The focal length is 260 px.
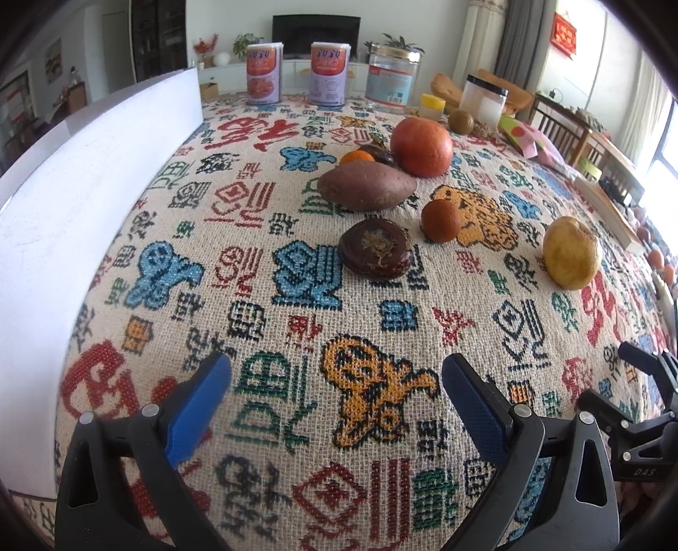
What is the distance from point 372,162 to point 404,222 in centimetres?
5.3

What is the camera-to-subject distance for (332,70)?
0.32m

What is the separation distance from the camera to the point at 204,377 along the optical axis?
85 mm

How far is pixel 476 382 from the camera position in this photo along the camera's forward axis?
82mm

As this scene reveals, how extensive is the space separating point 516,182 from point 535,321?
245 millimetres

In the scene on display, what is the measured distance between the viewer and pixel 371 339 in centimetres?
13.5

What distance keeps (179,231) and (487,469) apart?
0.827ft

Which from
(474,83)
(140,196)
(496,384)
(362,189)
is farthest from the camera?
(474,83)

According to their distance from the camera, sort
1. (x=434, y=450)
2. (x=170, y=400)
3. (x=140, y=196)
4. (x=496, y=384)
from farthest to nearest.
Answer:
1. (x=140, y=196)
2. (x=496, y=384)
3. (x=434, y=450)
4. (x=170, y=400)

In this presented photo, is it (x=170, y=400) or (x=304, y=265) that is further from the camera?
(x=304, y=265)

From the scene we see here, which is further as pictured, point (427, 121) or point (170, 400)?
point (427, 121)

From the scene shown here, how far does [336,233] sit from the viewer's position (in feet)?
0.59

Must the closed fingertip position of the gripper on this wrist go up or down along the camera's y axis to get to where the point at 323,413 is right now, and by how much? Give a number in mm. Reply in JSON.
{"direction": "down", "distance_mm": 26}

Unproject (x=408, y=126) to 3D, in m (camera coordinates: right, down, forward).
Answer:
(0.071, -0.150, 0.216)

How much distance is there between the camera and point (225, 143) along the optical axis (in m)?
0.27

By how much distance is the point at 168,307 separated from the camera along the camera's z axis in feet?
0.44

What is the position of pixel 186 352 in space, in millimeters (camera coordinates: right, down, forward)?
(-79, 38, 119)

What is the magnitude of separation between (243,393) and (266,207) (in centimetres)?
13.9

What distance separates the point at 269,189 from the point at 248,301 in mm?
112

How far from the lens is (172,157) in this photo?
249mm

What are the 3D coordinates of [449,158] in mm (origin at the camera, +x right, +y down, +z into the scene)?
(115, -123, 225)

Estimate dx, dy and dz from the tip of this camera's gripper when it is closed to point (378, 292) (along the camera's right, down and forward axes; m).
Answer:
(0.026, -0.028, 0.024)

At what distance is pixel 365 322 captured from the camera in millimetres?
141

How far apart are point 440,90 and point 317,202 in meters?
1.98

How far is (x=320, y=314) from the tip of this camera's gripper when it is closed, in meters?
0.02

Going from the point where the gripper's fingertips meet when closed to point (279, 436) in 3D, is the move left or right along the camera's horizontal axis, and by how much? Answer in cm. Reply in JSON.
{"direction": "left", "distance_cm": 2.5}

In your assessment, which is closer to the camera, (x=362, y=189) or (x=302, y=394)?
(x=302, y=394)
